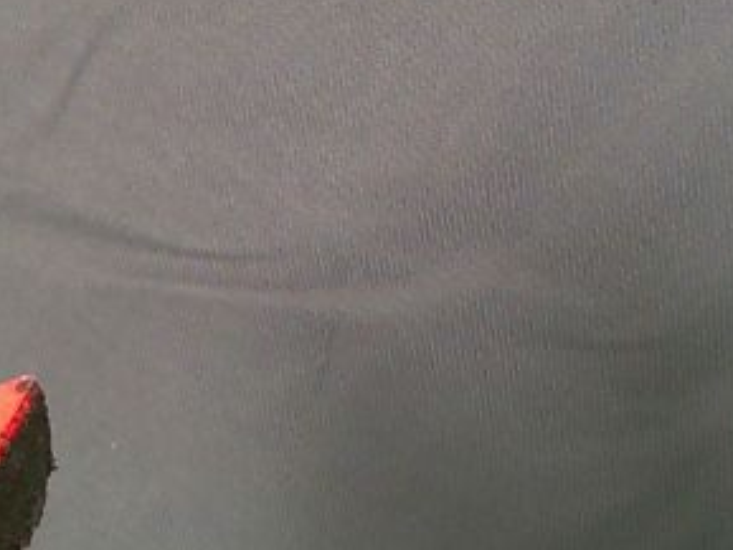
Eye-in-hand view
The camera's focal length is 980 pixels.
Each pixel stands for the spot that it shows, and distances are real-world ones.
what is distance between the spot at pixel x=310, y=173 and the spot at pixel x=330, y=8 about 3.3 cm
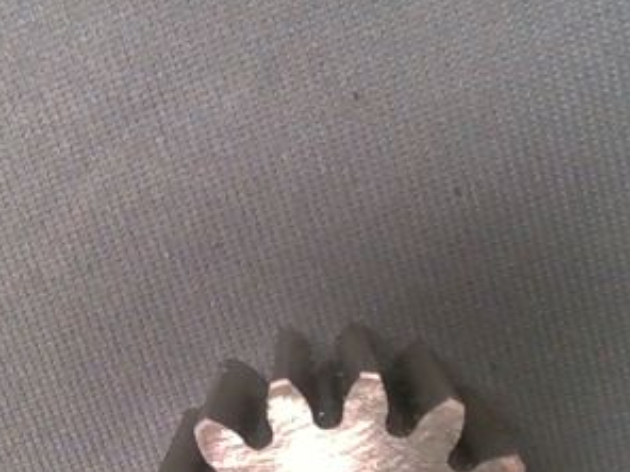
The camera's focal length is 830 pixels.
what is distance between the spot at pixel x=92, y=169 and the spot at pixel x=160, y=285 about 1.6 cm
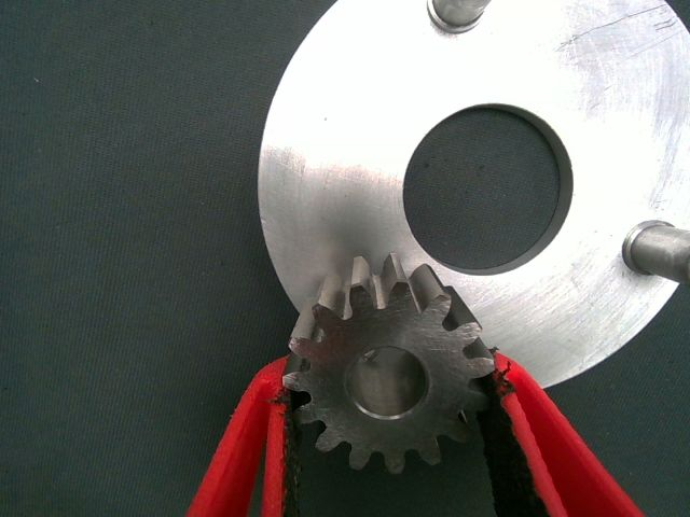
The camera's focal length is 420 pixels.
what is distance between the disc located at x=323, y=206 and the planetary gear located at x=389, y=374 about 5.9 cm
